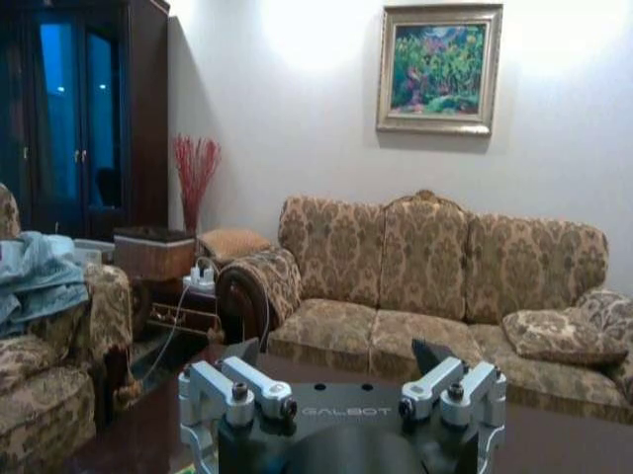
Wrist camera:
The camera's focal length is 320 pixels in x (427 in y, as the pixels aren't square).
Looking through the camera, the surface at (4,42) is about 2.5 m away.
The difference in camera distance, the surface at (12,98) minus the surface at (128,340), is 1.3 m.
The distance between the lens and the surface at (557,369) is 1.4 m.
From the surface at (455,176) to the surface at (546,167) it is 0.6 m.
